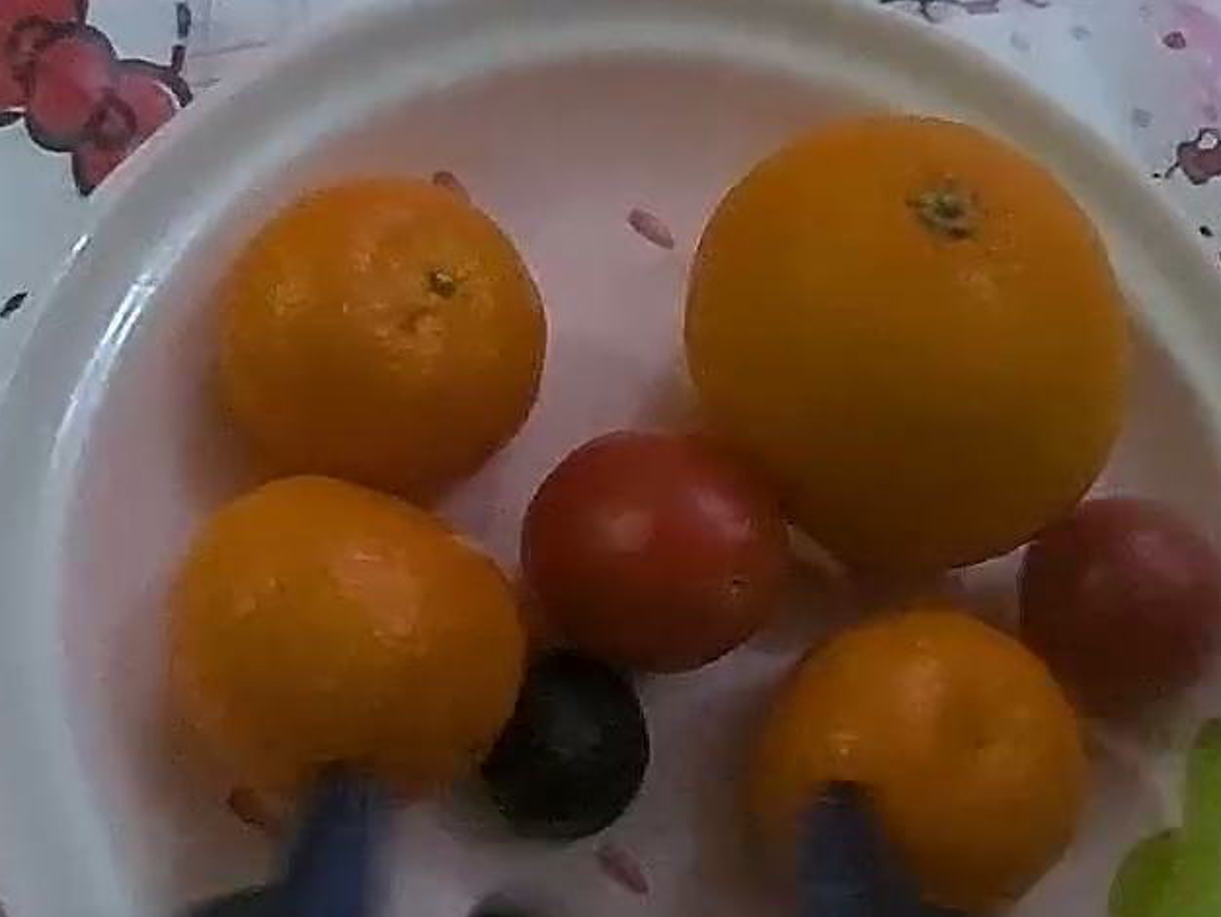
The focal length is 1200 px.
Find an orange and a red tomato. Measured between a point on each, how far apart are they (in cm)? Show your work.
Orange: pixel (907, 328), depth: about 13.6 cm
Red tomato: pixel (658, 558), depth: about 14.4 cm
Gap across the image: about 4.0 cm
Depth gap = 14.4 - 13.6 = 0.8 cm
Distance = sqrt(gap across the image^2 + depth gap^2) = sqrt(4.0^2 + 0.8^2) = 4.1 cm
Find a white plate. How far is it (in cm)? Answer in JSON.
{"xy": [593, 100], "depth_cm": 18.4}
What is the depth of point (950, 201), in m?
0.138
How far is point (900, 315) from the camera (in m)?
0.136
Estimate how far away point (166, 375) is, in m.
0.157
